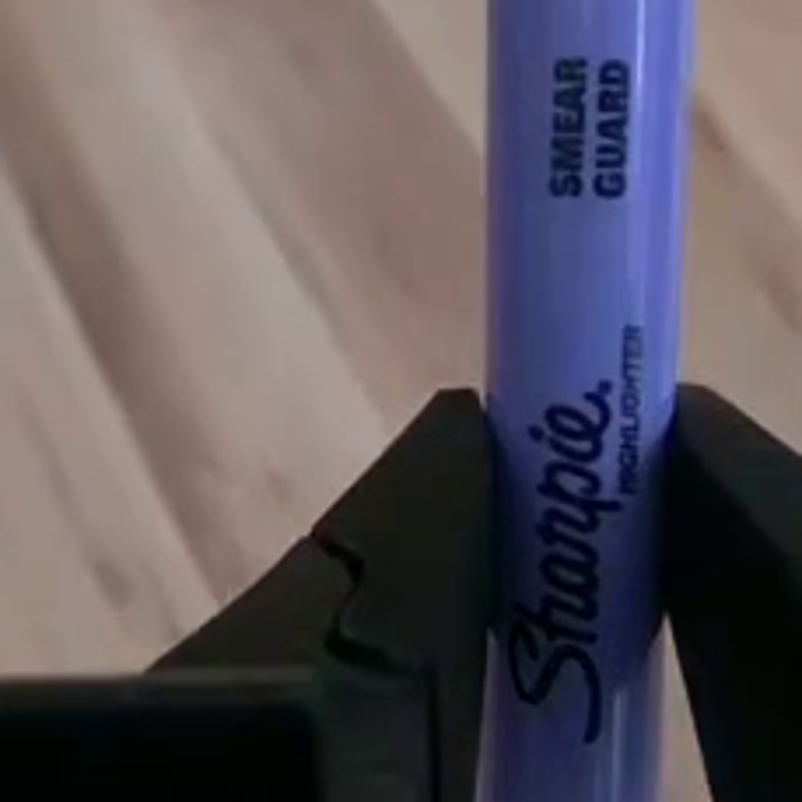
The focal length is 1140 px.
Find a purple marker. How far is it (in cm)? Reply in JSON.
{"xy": [583, 208], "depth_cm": 9.0}
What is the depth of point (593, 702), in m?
0.091
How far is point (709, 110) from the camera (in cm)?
22.4
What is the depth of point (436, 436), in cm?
9.3
